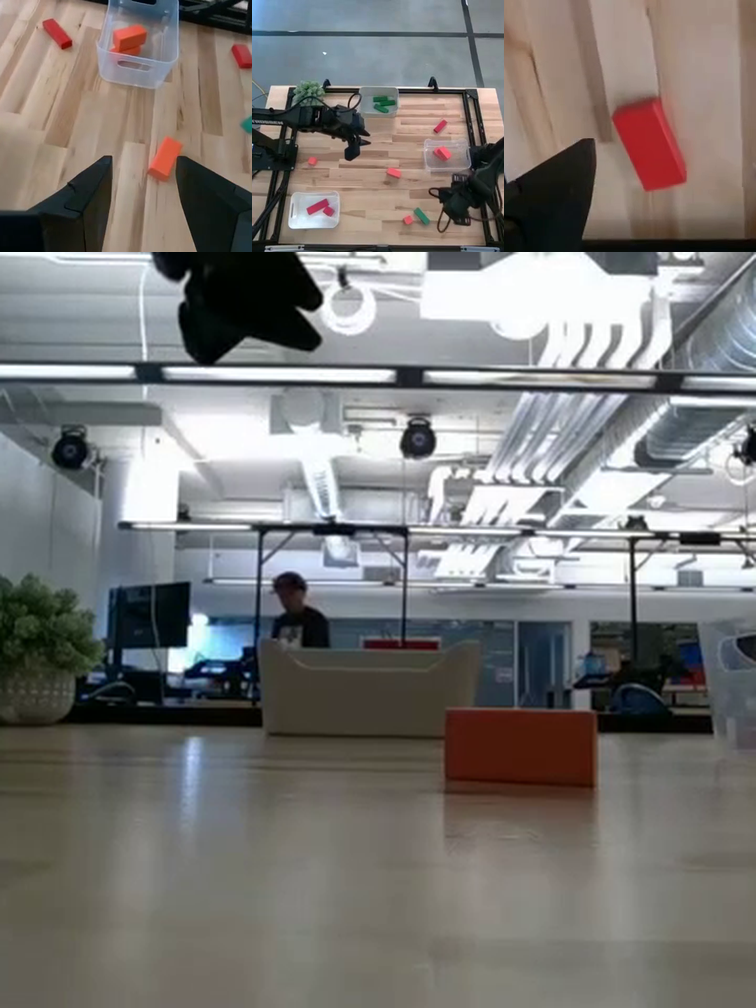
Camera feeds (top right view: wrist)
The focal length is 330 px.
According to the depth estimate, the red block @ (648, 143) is 8 in from the camera.
